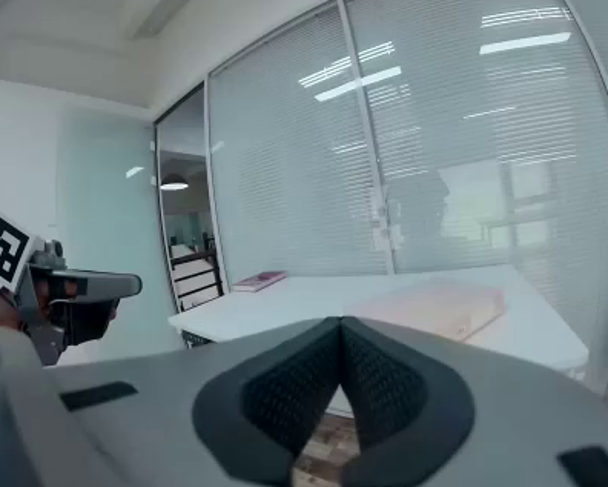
How far off is the spot at pixel (152, 182) from whoever took this picture, in cm? Reply in plain English.
Roughly 200.7 cm from the viewpoint.
Which is nearer to the camera, would you say: the spot at pixel (515, 172) or the spot at pixel (338, 40)? Reply in plain English.
Going with the spot at pixel (515, 172).
Checking: how far is the spot at pixel (212, 308) from my camera right now, in cm? Reply in plain English.
The camera is 98.1 cm from the spot at pixel (212, 308).
whether the spot at pixel (361, 202) is farther from the viewer than the spot at pixel (337, 295)
yes
Distance of the spot at pixel (337, 295) relative to the spot at pixel (212, 308), in cm? Reply in plain English.
My estimate is 52.3 cm.
Calculate the distance from the spot at pixel (152, 182) to the spot at pixel (338, 40). In cm, please. Reply in plain English.
Somewhere around 201.4 cm.
